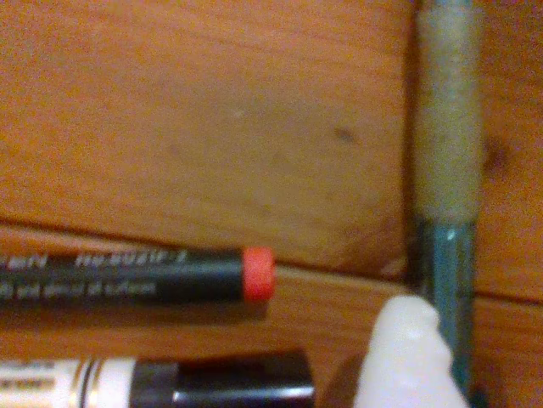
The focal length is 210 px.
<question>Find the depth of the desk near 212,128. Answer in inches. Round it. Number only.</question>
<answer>4</answer>
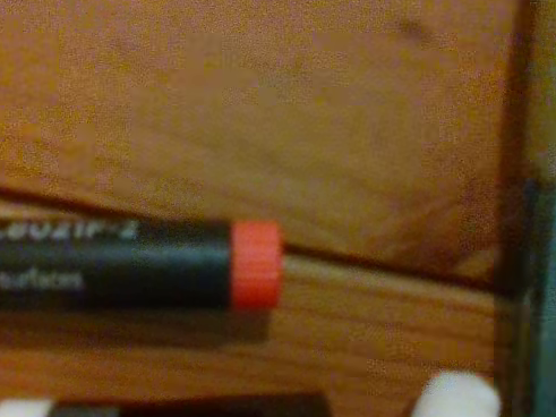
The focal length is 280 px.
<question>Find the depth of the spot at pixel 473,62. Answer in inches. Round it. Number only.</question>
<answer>3</answer>
